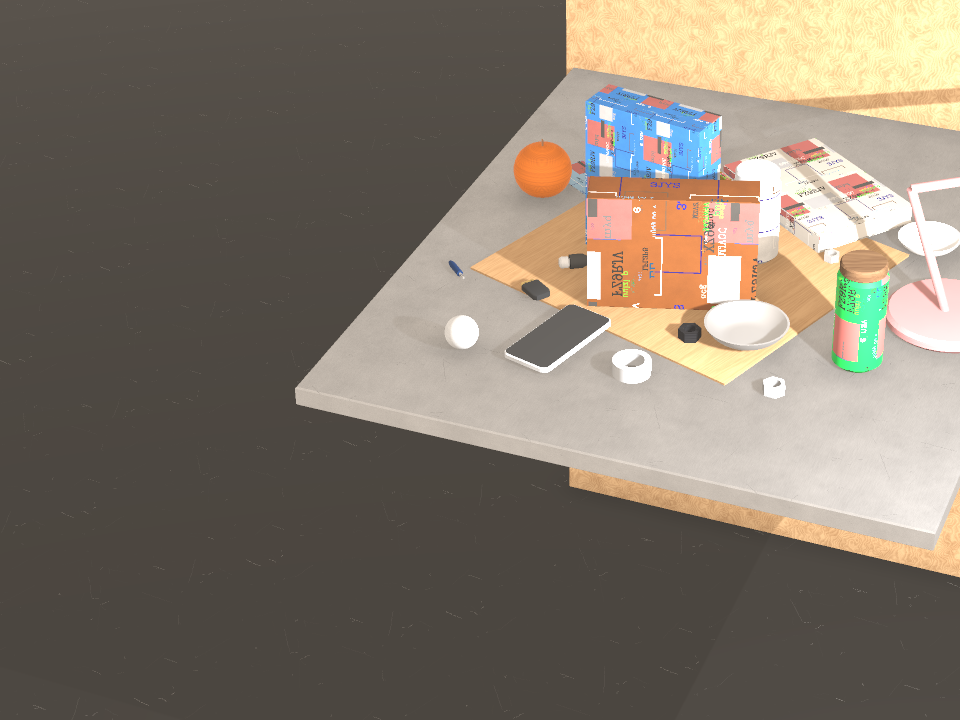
The distance between the lens and the nut at (689, 332) is 281 centimeters.
The distance between the lens and the point at (639, 377) is 274 centimeters.
The distance between the lens and the ball at (461, 332) is 279 centimeters.
The distance between the lens and the point at (879, 373) is 275 centimeters.
The distance between the lens and the bowl at (939, 237) is 300 centimeters.
The distance between the lens and the book at (830, 196) is 306 centimeters.
The z-distance from the camera to the point at (858, 182) is 309 centimeters.
